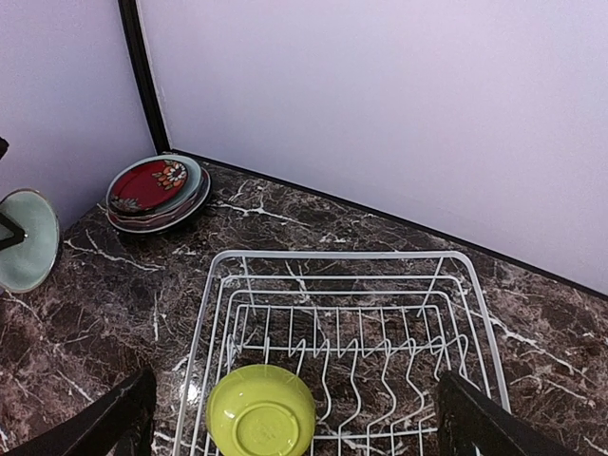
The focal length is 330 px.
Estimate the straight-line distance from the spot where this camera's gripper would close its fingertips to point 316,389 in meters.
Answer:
0.307

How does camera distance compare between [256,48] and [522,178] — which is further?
[256,48]

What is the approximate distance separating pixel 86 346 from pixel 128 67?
2.002 ft

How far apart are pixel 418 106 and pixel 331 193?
258 mm

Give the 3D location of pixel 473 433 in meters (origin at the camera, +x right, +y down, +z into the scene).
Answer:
(0.049, 0.056, 0.068)

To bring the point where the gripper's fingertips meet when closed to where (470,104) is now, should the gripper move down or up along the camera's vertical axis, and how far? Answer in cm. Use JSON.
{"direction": "up", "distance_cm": 23.1}

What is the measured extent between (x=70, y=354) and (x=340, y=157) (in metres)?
0.564

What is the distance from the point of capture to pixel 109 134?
2.175 feet

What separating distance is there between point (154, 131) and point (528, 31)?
821 millimetres

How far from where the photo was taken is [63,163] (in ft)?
1.879

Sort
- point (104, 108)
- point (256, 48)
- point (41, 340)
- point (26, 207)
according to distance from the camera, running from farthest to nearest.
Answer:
point (104, 108) > point (256, 48) > point (41, 340) > point (26, 207)

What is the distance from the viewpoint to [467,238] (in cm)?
54.4

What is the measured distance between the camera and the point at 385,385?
0.362 meters

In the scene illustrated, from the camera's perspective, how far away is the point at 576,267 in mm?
447

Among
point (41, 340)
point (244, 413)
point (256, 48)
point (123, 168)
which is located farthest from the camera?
point (123, 168)

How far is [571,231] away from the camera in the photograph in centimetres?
41.7

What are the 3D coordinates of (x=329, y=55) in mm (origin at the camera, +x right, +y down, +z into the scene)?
(54, -273, 463)

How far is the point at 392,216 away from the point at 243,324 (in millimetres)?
345

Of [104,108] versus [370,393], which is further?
[104,108]

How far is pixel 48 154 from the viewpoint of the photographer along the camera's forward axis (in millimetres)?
534

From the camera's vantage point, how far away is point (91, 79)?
563 mm

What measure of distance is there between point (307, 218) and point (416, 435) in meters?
0.392

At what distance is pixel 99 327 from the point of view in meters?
0.423

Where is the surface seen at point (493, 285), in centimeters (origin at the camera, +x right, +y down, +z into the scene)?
(32.1, 9.2, 45.5)

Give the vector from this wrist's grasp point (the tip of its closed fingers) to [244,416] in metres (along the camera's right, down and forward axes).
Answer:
(-0.043, 0.108, 0.151)

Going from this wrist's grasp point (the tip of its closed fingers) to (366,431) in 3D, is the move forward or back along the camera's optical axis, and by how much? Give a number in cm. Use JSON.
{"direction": "forward", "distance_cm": 22.8}

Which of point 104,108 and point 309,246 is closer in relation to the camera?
point 309,246
